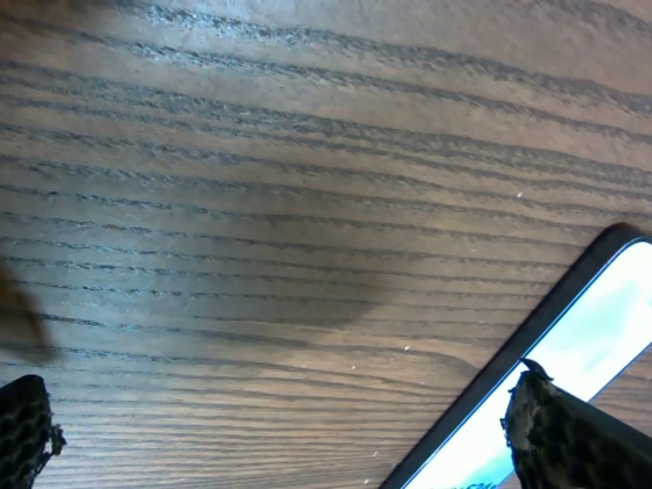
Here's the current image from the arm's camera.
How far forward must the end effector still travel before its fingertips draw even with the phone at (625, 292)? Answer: The forward offset of the phone at (625, 292) from the gripper's fingertips along the gripper's pointing direction is 62 millimeters.
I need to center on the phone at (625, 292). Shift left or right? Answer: To center on the phone at (625, 292), the arm must translate right.
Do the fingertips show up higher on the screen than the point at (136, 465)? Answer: Yes.
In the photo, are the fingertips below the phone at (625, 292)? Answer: Yes.
